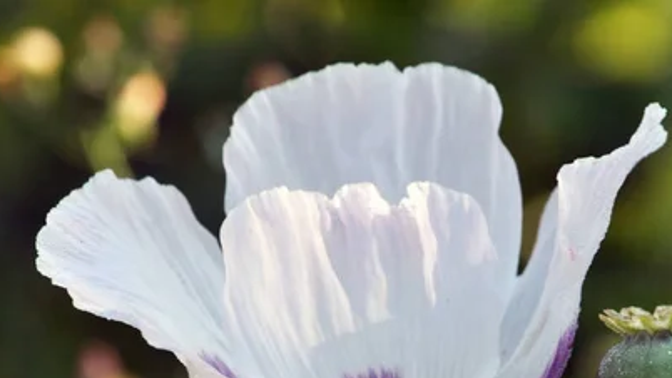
the white petal with purple base seen at (161,288) distance to camera:
363 mm
lens-to-white poppy flower distance:
348 mm
